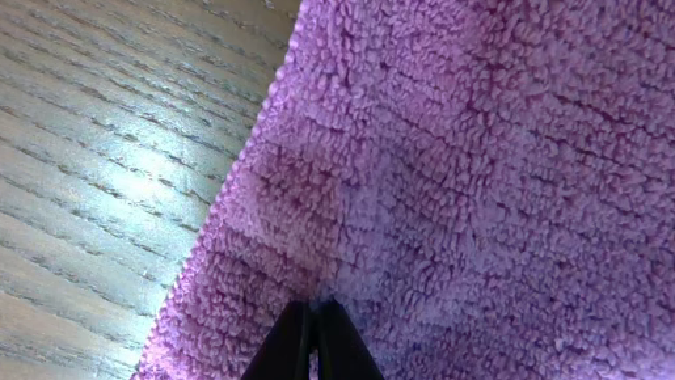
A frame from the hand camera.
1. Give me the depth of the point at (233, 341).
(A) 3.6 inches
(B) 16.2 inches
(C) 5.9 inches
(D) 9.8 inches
A
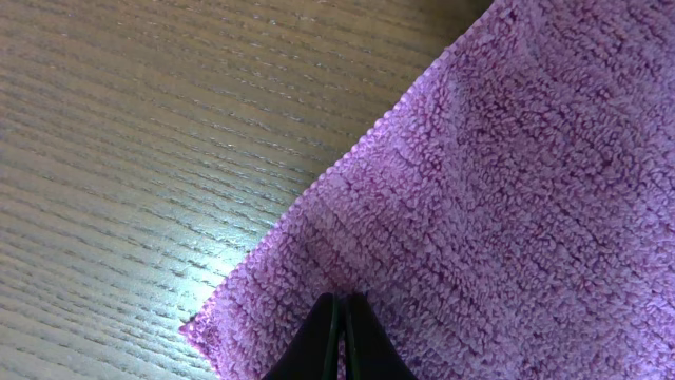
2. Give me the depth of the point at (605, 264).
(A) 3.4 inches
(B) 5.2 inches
A
